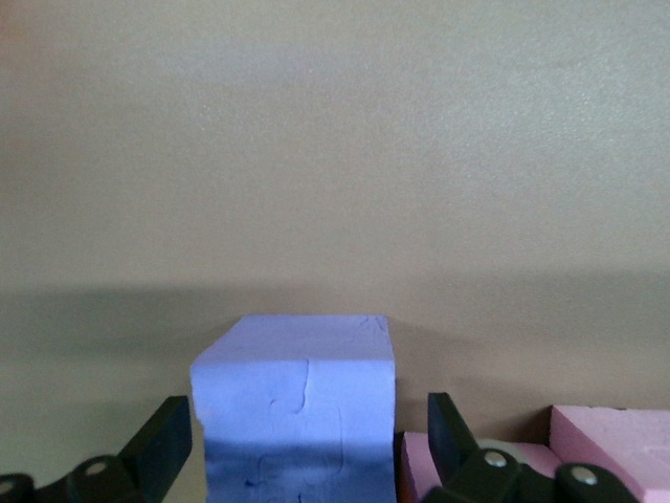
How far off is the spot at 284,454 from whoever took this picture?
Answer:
12.2 cm.
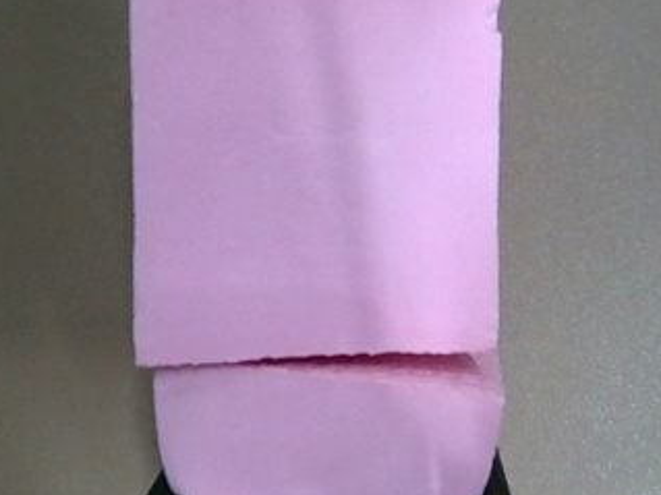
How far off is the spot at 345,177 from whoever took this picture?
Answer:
13.1 cm.
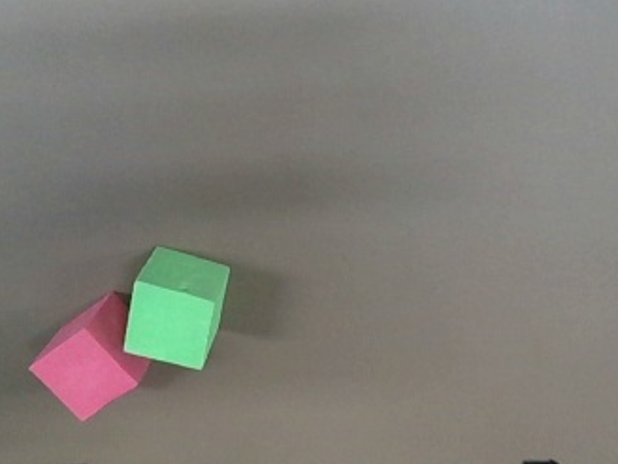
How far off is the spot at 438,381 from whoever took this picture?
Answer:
59.9 cm.
